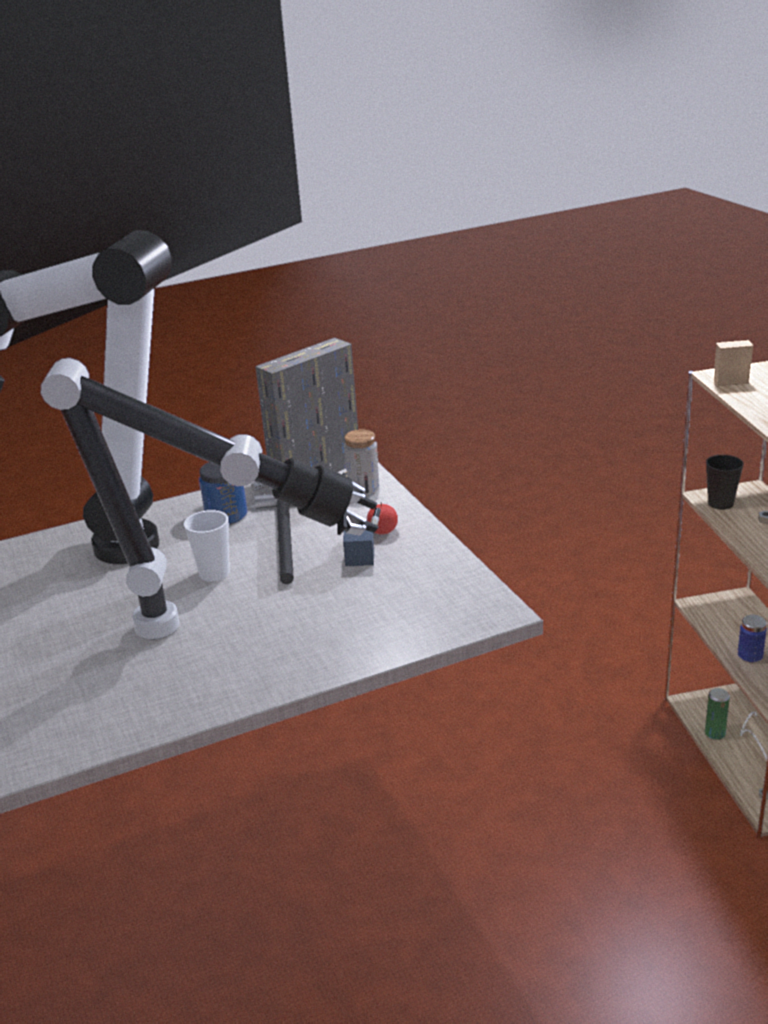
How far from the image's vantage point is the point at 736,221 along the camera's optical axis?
7035 mm

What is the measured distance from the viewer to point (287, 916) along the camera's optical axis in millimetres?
2520

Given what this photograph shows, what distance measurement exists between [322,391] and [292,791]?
1.122 meters

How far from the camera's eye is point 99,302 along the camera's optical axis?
6311mm

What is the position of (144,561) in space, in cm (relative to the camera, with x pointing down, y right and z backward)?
(8.0, -38.9, -183.7)

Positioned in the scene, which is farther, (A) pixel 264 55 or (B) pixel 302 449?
(A) pixel 264 55

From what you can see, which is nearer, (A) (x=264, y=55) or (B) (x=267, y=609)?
(B) (x=267, y=609)

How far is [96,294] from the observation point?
188.5 cm

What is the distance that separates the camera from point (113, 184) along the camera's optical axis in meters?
6.202

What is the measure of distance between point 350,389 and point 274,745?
44.84 inches

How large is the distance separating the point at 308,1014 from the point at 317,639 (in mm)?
921

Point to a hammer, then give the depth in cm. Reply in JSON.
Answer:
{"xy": [282, 534], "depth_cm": 212.4}

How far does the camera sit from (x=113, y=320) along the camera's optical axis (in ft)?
6.187

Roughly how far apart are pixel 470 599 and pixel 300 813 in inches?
43.37

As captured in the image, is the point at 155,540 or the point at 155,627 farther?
the point at 155,540

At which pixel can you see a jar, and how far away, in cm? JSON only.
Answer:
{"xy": [362, 460], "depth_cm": 224.0}

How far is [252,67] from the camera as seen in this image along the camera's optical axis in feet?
22.671

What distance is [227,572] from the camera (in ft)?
6.734

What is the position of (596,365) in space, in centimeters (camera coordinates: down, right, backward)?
(-66.9, 97.1, -516.4)
